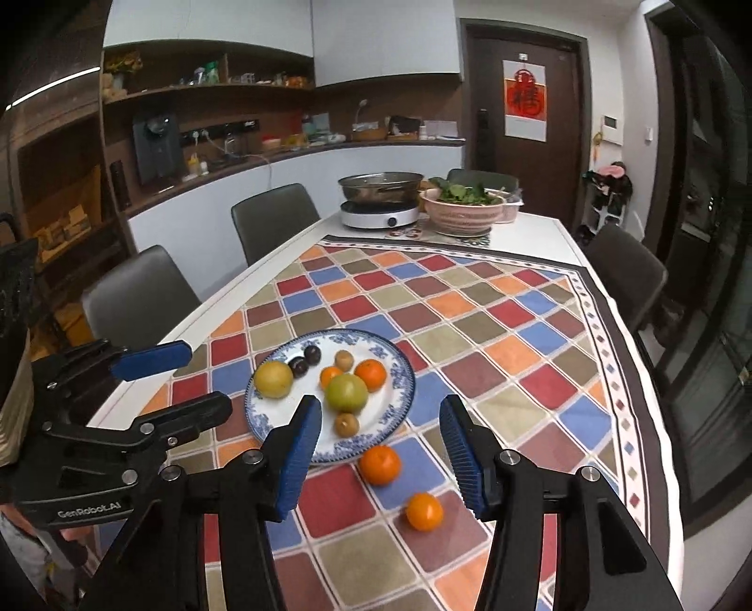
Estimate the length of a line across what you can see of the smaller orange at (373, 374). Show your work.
Real size ~ 3.8 cm
Edge pixels: (362, 361), (382, 385)
Size in pixels = sqrt((382 - 362)**2 + (385 - 361)**2) = 31 px
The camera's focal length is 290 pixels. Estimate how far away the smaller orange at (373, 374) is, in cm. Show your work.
Distance from the camera = focal length * real size / size in pixels = 290 * 3.8 / 31 = 35.5 cm
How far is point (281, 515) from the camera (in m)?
0.062
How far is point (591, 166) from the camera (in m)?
1.465
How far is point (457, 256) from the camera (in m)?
0.656
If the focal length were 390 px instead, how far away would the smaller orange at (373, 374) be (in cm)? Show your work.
Distance from the camera = focal length * real size / size in pixels = 390 * 3.8 / 31 = 47.8 cm
